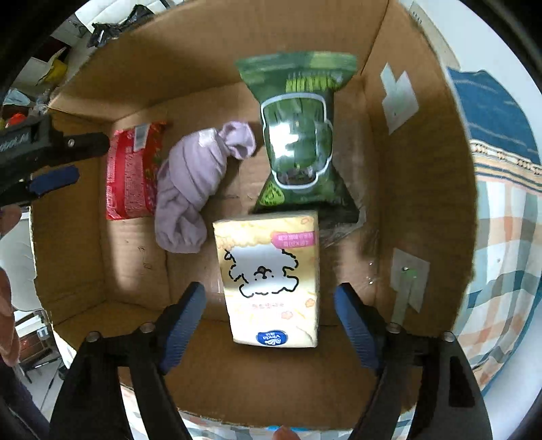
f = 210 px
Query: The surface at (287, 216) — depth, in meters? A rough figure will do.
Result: The surface at (287, 216) lies at roughly 0.13 m from the camera.
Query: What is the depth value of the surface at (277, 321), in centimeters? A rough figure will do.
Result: The z-distance from the camera to the surface at (277, 321) is 14 cm.
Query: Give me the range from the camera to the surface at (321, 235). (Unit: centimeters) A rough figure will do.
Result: From the lens, the surface at (321, 235) is about 17 cm away.
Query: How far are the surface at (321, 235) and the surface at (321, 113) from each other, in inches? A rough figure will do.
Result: The distance separating the surface at (321, 235) and the surface at (321, 113) is roughly 4 in.
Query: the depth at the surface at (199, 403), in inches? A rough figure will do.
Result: In camera coordinates, the surface at (199, 403) has a depth of 4 in.
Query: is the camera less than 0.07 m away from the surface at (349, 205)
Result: no
